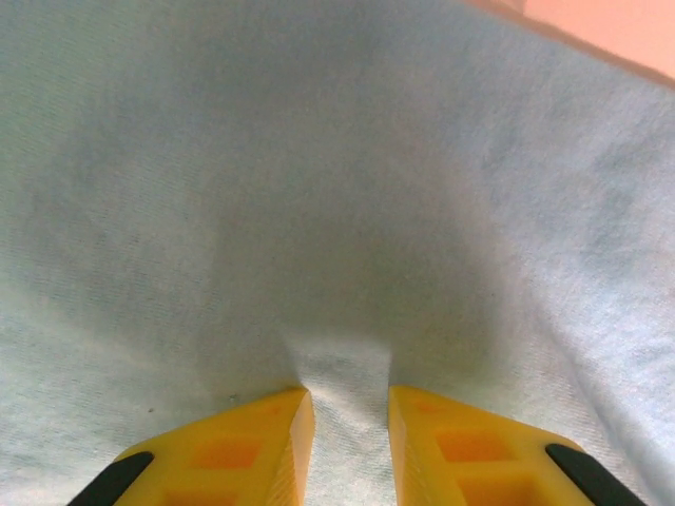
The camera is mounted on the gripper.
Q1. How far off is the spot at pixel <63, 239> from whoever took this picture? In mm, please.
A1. 77

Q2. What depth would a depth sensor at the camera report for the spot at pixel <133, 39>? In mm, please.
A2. 69

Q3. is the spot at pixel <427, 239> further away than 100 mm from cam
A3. nope

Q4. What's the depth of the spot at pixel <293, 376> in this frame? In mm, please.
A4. 90

